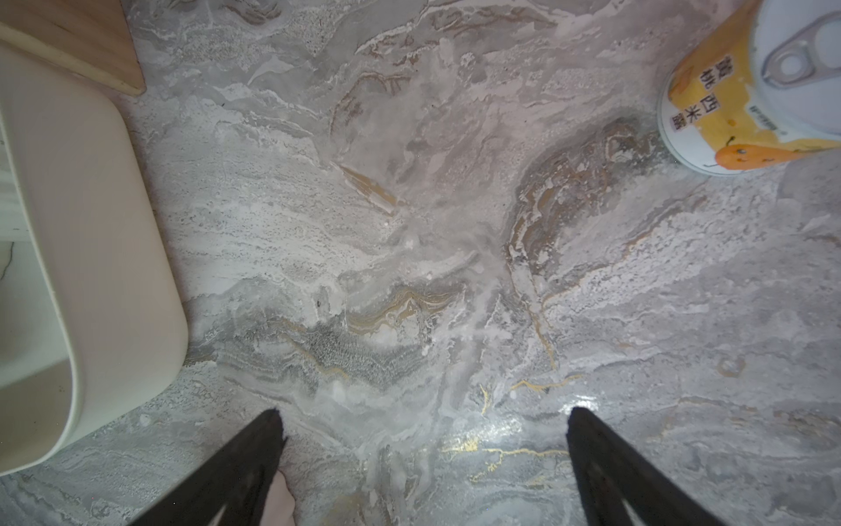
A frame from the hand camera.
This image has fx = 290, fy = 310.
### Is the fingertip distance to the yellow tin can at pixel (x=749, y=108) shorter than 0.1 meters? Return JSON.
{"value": false}

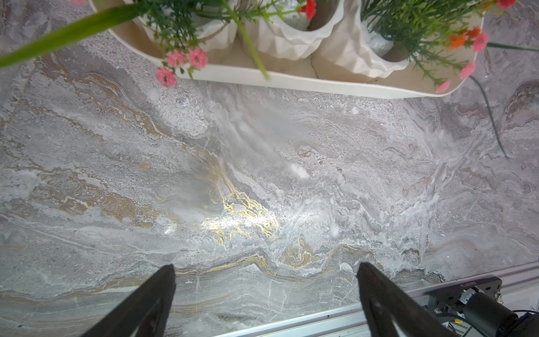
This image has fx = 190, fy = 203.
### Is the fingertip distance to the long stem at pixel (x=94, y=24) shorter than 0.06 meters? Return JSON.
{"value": false}

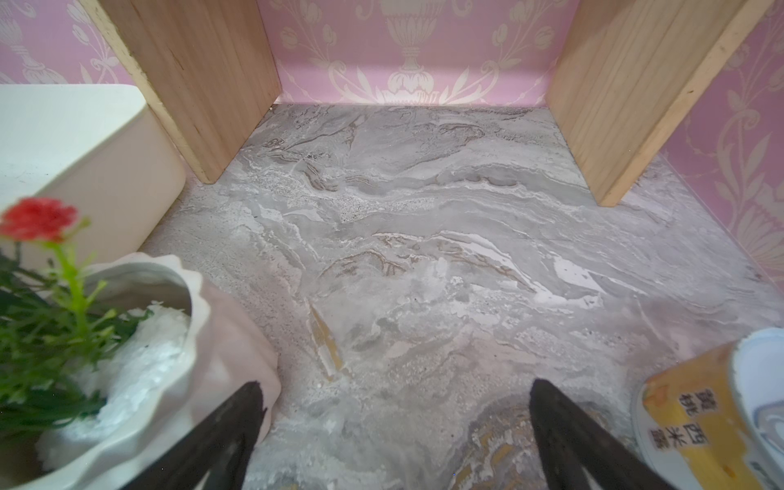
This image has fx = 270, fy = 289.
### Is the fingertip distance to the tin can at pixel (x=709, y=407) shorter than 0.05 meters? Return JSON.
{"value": false}

